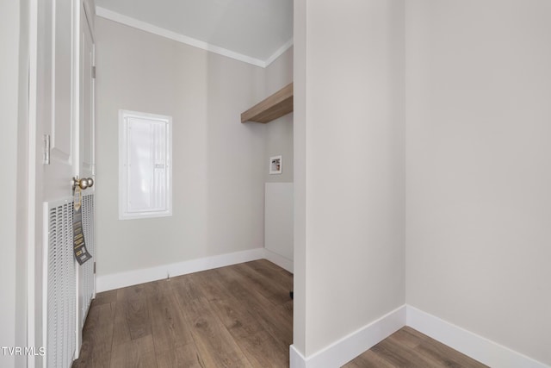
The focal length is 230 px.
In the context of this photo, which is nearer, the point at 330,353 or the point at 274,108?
the point at 330,353

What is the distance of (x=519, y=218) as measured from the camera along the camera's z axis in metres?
1.16

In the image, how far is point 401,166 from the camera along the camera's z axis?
1603 millimetres

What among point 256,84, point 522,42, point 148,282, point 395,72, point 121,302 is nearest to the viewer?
point 522,42

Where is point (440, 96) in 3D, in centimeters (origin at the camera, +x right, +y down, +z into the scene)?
(104, -55, 145)

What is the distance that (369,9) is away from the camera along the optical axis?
4.58ft

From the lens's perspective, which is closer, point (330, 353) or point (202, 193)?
point (330, 353)

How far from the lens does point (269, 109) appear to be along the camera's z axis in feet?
7.75

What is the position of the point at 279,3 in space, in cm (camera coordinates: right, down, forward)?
(3, -161, 206)

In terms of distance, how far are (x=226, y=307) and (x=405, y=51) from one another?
7.64ft

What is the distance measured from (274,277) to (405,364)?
4.49ft

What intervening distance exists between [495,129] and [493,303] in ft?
3.06

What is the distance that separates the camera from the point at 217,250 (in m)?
2.67

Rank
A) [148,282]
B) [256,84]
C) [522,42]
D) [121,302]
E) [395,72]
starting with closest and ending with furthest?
[522,42] < [395,72] < [121,302] < [148,282] < [256,84]

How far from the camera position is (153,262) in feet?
7.56

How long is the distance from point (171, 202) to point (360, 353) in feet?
6.73

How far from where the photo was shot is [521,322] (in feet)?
3.78

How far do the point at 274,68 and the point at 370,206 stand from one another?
2.24 metres

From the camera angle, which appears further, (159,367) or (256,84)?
(256,84)

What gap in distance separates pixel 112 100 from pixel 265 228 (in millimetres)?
2111

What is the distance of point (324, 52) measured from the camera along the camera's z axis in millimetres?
1184

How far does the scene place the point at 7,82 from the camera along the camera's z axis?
56 cm

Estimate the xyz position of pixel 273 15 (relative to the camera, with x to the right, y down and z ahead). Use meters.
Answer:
(-0.02, -1.60, 2.20)
